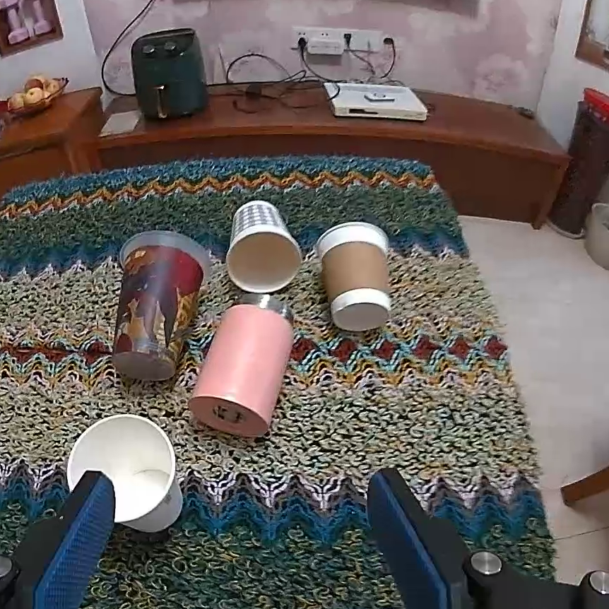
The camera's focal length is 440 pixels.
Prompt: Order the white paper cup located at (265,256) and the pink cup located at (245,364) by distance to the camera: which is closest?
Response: The pink cup

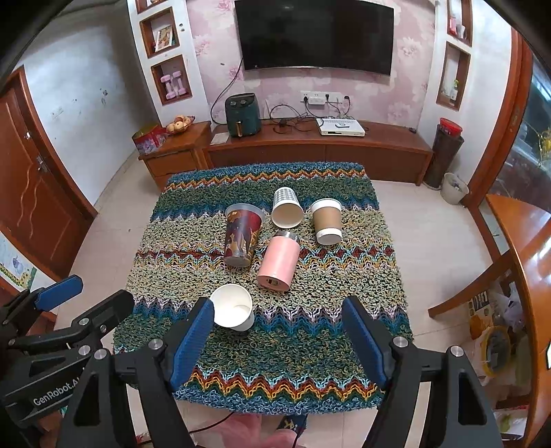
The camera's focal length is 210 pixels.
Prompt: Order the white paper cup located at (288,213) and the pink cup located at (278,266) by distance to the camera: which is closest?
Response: The pink cup

